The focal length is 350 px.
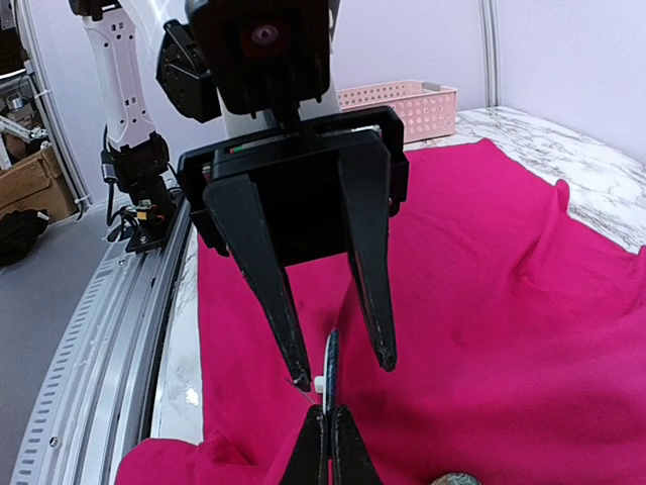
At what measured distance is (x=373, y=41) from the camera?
65.4 cm

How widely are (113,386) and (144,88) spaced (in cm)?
59.2

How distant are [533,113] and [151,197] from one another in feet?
2.577

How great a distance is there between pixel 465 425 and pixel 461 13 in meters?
0.835

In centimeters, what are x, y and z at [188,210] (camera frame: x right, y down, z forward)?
(-22.0, -4.9, 52.6)

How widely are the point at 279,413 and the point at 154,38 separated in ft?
0.928

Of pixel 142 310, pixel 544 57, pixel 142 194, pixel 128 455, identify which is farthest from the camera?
pixel 544 57

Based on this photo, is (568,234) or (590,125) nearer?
(568,234)

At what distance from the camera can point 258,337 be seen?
0.251 metres

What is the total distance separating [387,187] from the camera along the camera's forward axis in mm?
123

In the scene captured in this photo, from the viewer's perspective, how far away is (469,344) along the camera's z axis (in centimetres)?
20.7

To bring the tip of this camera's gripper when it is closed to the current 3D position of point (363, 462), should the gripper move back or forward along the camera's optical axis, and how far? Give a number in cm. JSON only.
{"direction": "back", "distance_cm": 3.0}

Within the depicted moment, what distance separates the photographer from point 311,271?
312 mm

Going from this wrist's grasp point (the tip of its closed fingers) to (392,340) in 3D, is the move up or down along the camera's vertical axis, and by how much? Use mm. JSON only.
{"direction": "up", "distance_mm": 20}

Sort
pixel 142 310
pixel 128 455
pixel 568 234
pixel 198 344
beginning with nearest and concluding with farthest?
pixel 128 455, pixel 198 344, pixel 568 234, pixel 142 310

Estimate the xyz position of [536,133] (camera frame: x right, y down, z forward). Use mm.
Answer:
(397, -200, 541)

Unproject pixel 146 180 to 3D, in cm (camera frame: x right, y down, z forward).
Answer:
(-26.7, -9.1, 46.6)

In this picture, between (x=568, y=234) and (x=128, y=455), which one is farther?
(x=568, y=234)

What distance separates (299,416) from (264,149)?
0.149 meters

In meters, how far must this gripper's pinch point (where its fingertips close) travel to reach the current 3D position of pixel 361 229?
0.063

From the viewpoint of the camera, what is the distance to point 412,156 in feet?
1.663

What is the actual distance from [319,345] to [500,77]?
2.637 ft

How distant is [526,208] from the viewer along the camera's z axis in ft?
1.068

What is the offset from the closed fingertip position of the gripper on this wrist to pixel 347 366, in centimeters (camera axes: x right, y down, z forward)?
(1.4, 2.9, 12.2)

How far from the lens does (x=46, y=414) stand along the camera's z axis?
0.218 m

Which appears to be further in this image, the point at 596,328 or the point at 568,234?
the point at 568,234

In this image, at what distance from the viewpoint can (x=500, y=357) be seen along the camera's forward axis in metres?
0.194
